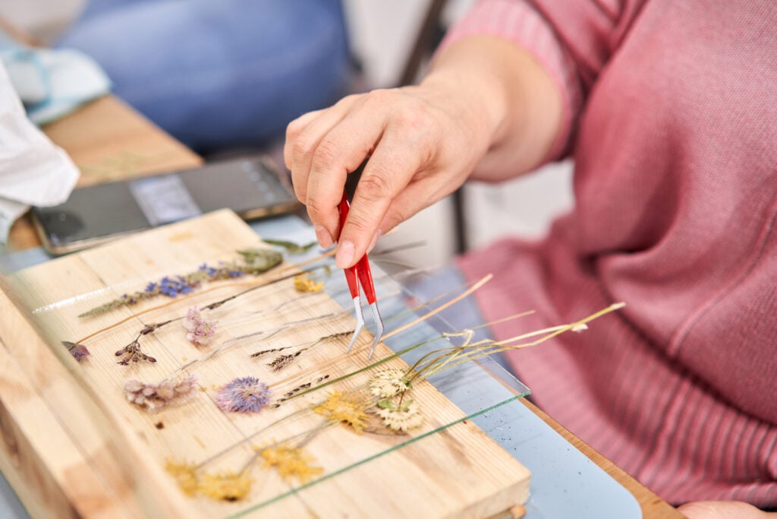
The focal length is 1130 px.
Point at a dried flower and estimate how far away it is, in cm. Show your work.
Location: (195, 279)
Opposite edges: (78, 316), (281, 254)
Span in the image = sqrt((281 - 78)**2 + (316 - 254)**2) = 212 px
True span ~ 10.5 cm
Distance = focal length * true span / span in the image = 1130 * 10.5 / 212 = 56.0 cm
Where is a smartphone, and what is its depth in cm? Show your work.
Location: (162, 203)
Opposite edges: (36, 226), (286, 180)
Span in the image = sqrt((286 - 36)**2 + (226 - 180)**2) = 254 px
True span ~ 14.9 cm
Distance = focal length * true span / span in the image = 1130 * 14.9 / 254 = 66.3 cm
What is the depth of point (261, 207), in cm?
66.0
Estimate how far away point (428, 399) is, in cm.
48.8
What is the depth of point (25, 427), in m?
0.460
